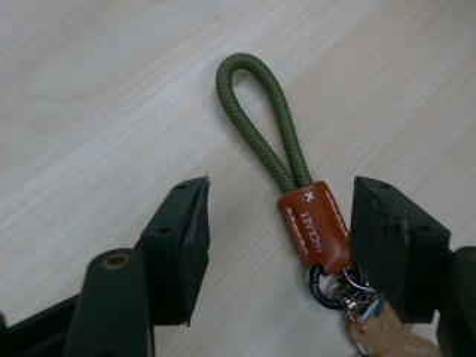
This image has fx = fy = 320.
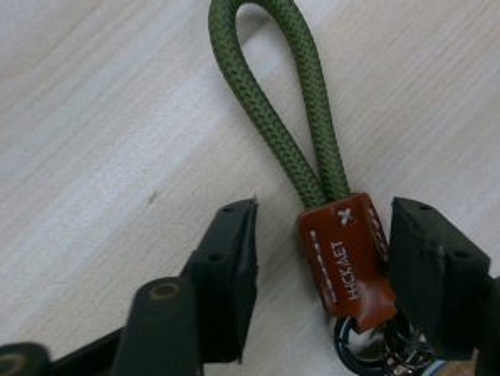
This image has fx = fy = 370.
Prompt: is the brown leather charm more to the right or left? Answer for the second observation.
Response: Right.

